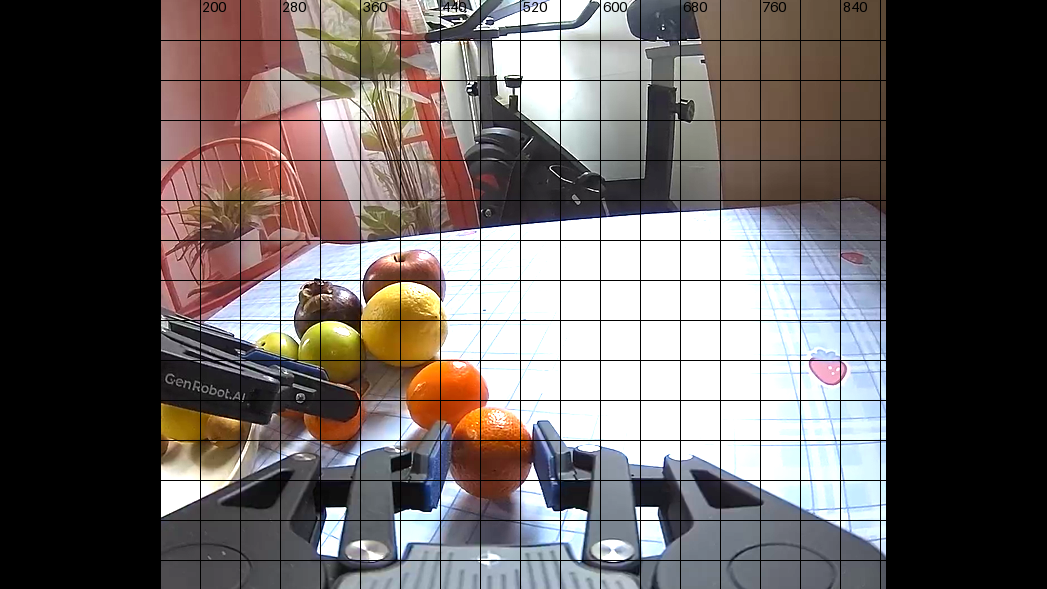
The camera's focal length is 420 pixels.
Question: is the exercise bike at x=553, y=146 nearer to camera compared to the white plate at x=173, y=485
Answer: No.

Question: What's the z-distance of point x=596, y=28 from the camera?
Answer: Roughly 43.8 in from the viewpoint.

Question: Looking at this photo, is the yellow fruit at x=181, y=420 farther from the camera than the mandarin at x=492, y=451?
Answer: Yes.

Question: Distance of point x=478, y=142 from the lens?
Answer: It's about 51.0 in away.

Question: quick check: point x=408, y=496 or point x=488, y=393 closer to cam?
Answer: Point x=408, y=496 is closest.

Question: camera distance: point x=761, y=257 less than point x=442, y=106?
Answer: Yes.

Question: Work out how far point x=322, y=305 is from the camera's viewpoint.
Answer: 11.4 in.

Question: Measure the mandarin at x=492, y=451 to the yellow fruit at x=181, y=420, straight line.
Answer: About 9.4 in.

